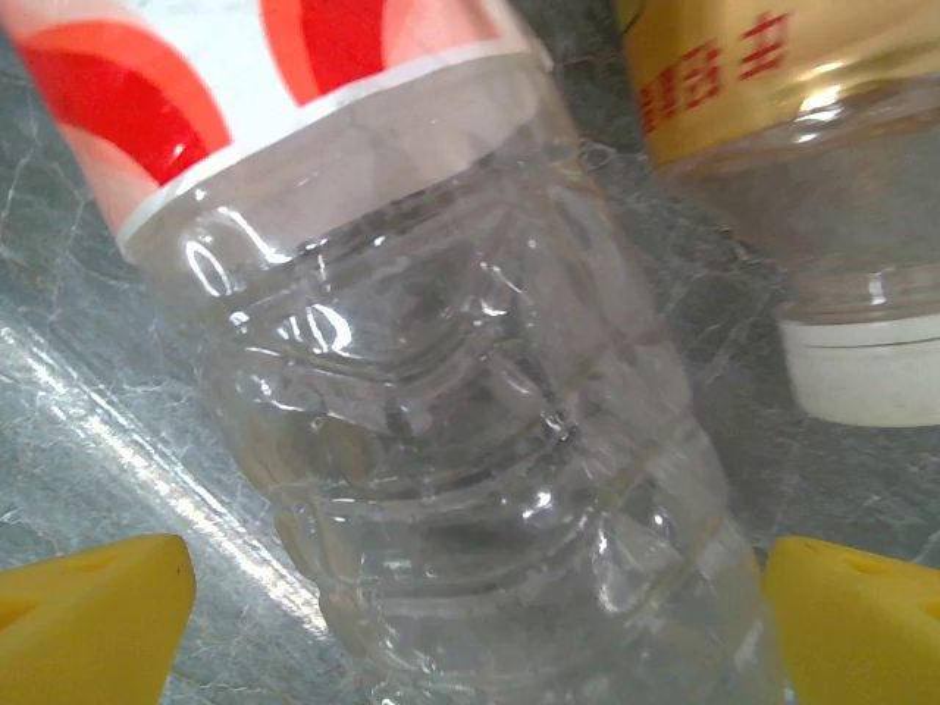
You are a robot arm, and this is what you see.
**Question:** If the gold-labelled bottle located at 823,191 were picked up and set down at the ribbed bottle located at 485,441, which way would it have moved across the image: left or right?
(a) left
(b) right
**Answer:** a

**Question:** To head to the ribbed bottle located at 485,441, should the gold-labelled bottle located at 823,191 move down or up in the image?
(a) up
(b) down
**Answer:** b

